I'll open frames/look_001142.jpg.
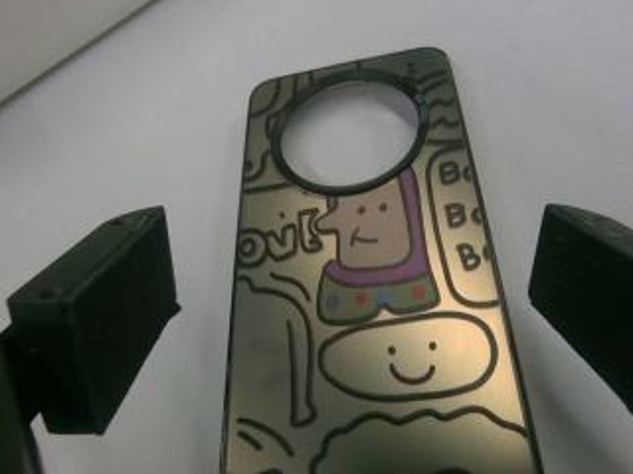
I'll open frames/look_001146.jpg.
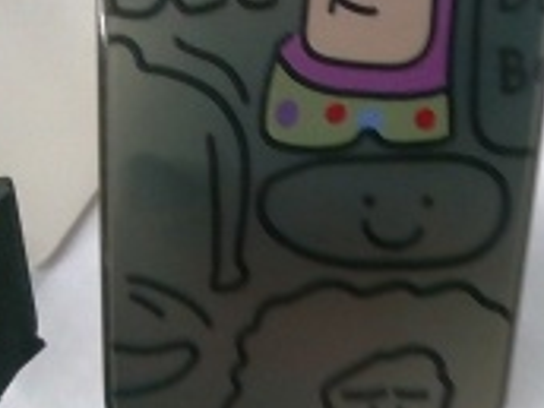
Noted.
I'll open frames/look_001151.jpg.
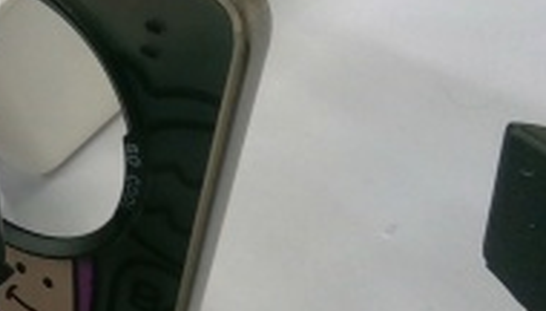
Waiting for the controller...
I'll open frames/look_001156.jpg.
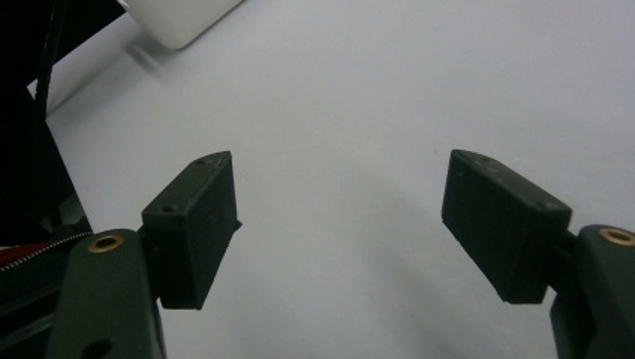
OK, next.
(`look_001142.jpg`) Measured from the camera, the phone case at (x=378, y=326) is 0.117 meters away.
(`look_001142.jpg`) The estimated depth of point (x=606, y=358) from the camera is 0.079 meters.
